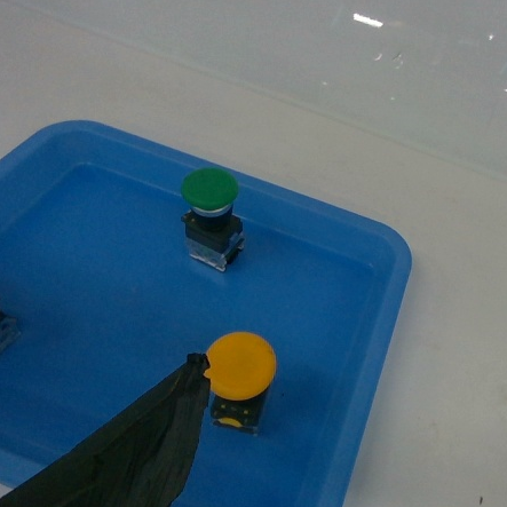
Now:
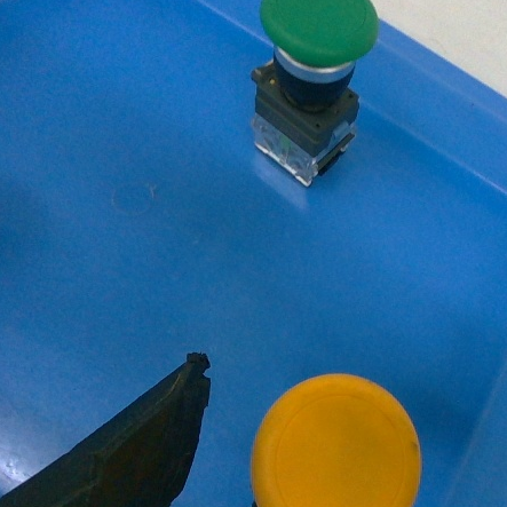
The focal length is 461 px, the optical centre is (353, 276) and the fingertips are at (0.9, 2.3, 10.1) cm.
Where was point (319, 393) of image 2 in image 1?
[227, 339]
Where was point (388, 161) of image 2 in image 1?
[270, 250]
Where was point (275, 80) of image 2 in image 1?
[194, 219]
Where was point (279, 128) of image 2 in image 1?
[201, 243]
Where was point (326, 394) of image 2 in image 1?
[230, 339]
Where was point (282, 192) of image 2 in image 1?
[209, 277]
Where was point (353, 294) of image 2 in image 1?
[260, 324]
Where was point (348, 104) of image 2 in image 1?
[235, 223]
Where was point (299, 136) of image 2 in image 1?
[212, 245]
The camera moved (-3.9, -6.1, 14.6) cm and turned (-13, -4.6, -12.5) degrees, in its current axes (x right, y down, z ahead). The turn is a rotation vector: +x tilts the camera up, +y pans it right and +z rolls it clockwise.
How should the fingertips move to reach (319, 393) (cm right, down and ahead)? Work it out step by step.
Same point in image 1: (227, 339)
Lens distortion: small
Corrected for the turn = (227, 339) rotated by (13, 4.6, 12.5) degrees = (267, 210)
Parallax in y = 210 - 393 = -183 px
Pixels from centre = 210 - 276 = -66 px
Depth = (focal length · move down - pixels from centre · move ahead) / parallax = (461 · (-6.1) - (-66) · 14.6) / (-183) = (-2812.1 - (-963.6)) / (-183) = -1848.5 / (-183) = 10.1 cm
Right of the camera = (x - centre x) · depth / focal length = (319 - 353) · 10.1 / 461 = -0.7 cm
Down from the camera = (y - centre y) · depth / focal length = (393 - 276) · 10.1 / 461 = 2.6 cm
Offset = (right, down, depth) - fingertips = (-0.7, 2.6, 10.1) - (0.9, 2.3, 10.1) = (-1.6, 0.3, 0.0) cm
Between the fingers? yes
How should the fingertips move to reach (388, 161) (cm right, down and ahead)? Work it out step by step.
Same point in image 1: (270, 250)
Lens distortion: small
Corrected for the turn = (270, 250) rotated by (13, 4.6, 12.5) degrees = (324, 129)
Parallax in x = 324 - 388 = -64 px
Pixels from centre = 324 - 353 = -29 px
Depth = (focal length · move right - pixels from centre · move ahead) / parallax = (461 · (-3.9) - (-29) · 14.6) / (-64) = (-1797.9 - (-423.4)) / (-64) = -1374.5 / (-64) = 21.5 cm
Right of the camera = (x - centre x) · depth / focal length = (388 - 353) · 21.5 / 461 = 1.6 cm
Down from the camera = (y - centre y) · depth / focal length = (161 - 276) · 21.5 / 461 = -5.4 cm
Offset = (right, down, depth) - fingertips = (1.6, -5.4, 21.5) - (0.9, 2.3, 10.1) = (0.7, -7.7, 11.4) cm
Between the fingers? no
